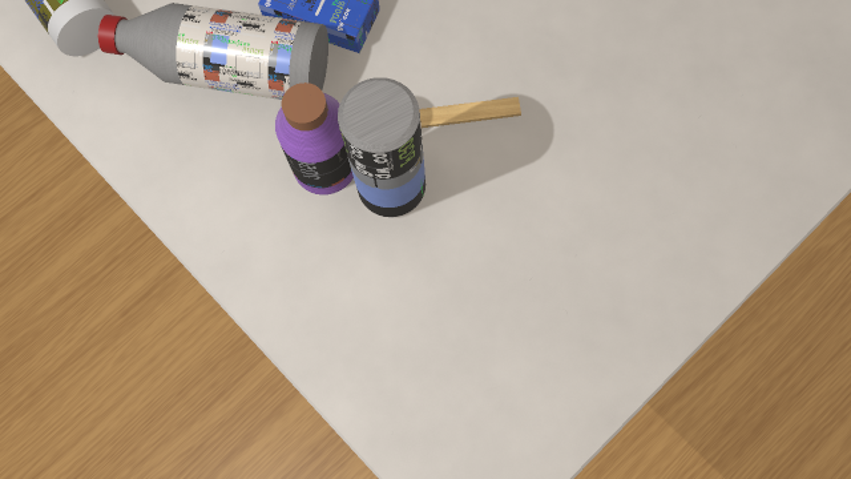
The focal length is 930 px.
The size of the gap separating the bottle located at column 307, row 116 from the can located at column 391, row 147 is 4 mm.
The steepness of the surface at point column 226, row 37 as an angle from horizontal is 8°.
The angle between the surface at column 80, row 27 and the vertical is 0°.
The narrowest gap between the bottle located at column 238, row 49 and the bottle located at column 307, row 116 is 15 mm.
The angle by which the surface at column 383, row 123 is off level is 0°.
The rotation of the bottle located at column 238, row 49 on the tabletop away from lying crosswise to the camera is 10°.
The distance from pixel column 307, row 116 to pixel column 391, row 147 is 70 mm.
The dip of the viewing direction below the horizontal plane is 72°.
